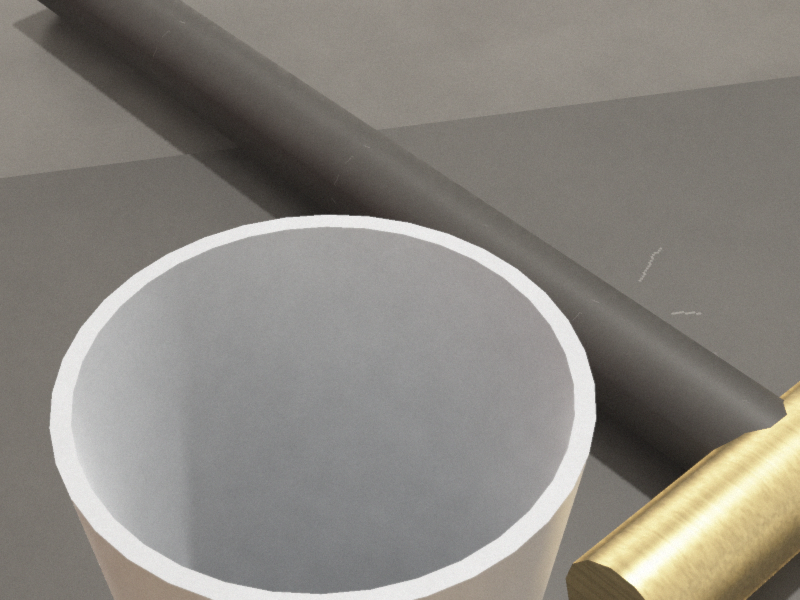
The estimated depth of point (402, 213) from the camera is 37.5 cm.
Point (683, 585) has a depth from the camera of 29.0 cm.
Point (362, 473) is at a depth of 28.1 cm.
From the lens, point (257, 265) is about 25.1 cm away.
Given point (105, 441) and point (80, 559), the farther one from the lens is point (80, 559).
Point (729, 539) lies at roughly 29.8 cm from the camera.
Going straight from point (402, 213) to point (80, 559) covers 11.4 cm.
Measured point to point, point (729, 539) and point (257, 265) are 11.2 cm apart.
